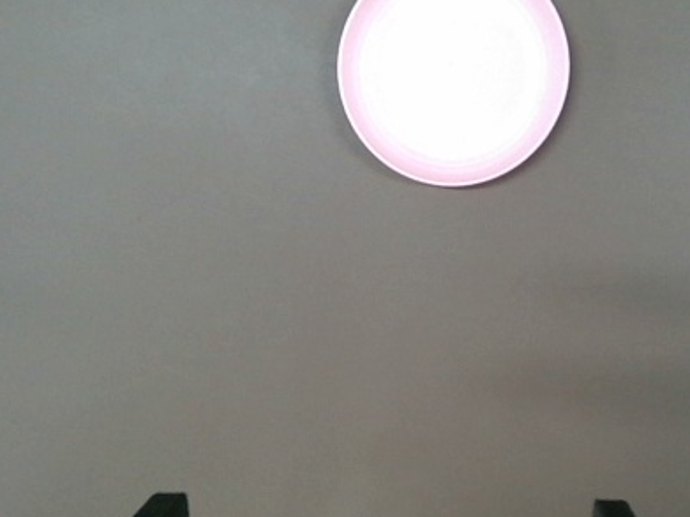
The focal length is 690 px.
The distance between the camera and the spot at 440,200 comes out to 623 millimetres.
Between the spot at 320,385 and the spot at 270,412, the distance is 57 millimetres.
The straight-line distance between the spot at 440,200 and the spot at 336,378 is 199 millimetres.
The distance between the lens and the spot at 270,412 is 683 millimetres.
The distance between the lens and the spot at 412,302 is 643 millimetres.
